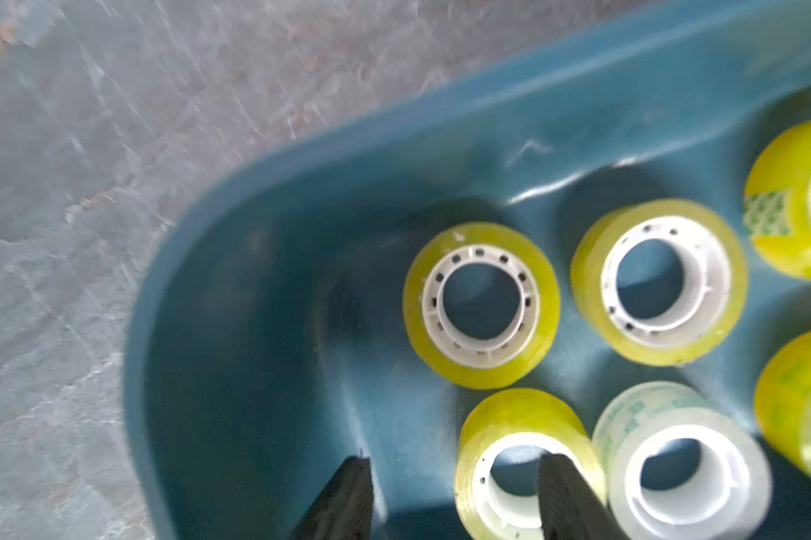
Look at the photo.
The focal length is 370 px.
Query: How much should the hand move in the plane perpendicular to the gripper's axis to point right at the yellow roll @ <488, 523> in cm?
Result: right: 1.3 and down: 3.6
